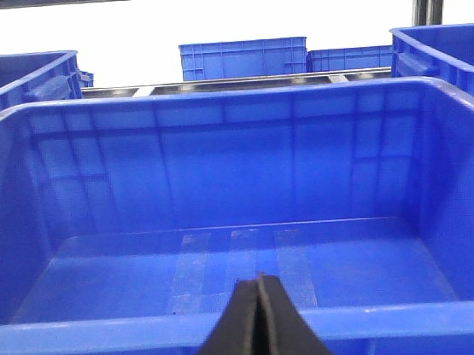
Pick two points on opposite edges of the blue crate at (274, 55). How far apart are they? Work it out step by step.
Actual size ≈ 42.8 cm
Edges: (182, 63), (305, 54)
Size in pixels = √((305 - 182)² + (63 - 54)²) = 123 px
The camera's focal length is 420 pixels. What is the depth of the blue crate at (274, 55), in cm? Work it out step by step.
Distance from the camera = focal length × actual size / size in pixels = 420 × 42.8 / 123 = 146.1 cm
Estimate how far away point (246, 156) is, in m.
0.45
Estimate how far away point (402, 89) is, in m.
0.42
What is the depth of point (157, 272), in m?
0.43
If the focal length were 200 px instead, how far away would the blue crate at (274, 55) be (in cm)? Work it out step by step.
Distance from the camera = focal length × actual size / size in pixels = 200 × 42.8 / 123 = 69.6 cm
